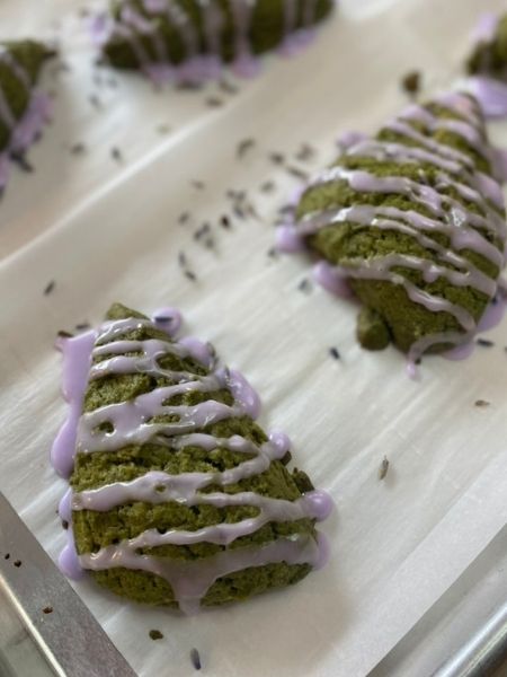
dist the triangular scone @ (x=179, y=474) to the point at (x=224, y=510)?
about 18 millimeters

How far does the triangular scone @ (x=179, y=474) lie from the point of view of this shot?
about 350 millimeters

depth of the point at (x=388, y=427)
about 389 millimeters

